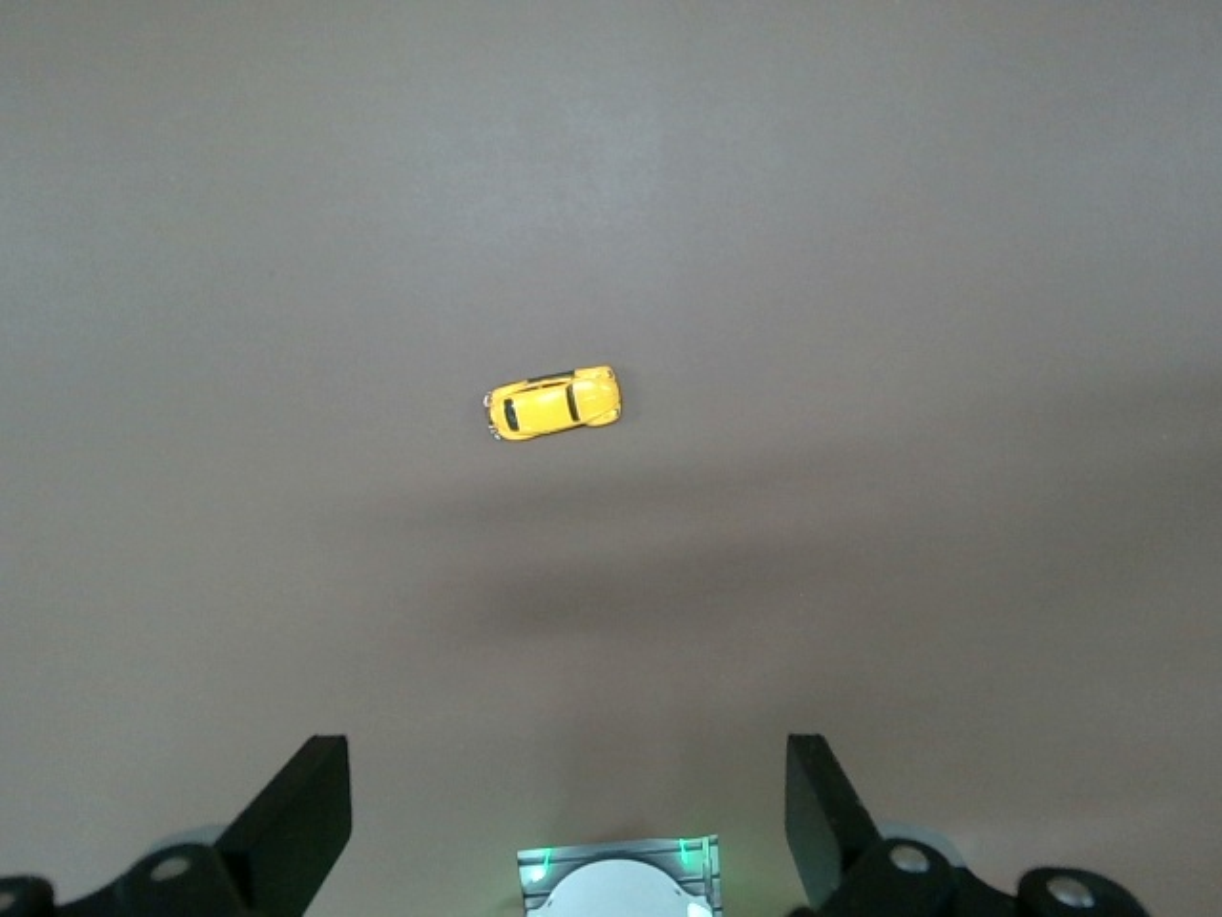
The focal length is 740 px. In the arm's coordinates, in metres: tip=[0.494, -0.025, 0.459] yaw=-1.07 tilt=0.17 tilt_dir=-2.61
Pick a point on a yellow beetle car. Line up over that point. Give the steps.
Yellow beetle car: at (527, 409)
Going straight down, the gripper lands at: (600, 403)
Gap right in the image ≈ -0.057 m
Gap up in the image ≈ -0.003 m
Image right, in the arm's axes = (cos(yaw), sin(yaw)) = (cos(-1.07), sin(-1.07)) = (0.480, -0.877)
Image up, in the arm's axes = (-sin(yaw), cos(yaw)) = (0.877, 0.480)
Move = gap right × image right + gap up × image up = -0.057 × (0.480, -0.877) + (-0.003) × (0.877, 0.480) = (-0.030, 0.049) m
Target = tip + move = (0.494, -0.025) + (-0.030, 0.049) = (0.464, 0.024) m
Distance to move = √((-0.030)² + 0.049²) = 0.057 m
Lined up before the move (within 0.02 m)? 0.057 ≥ 0.02, so no
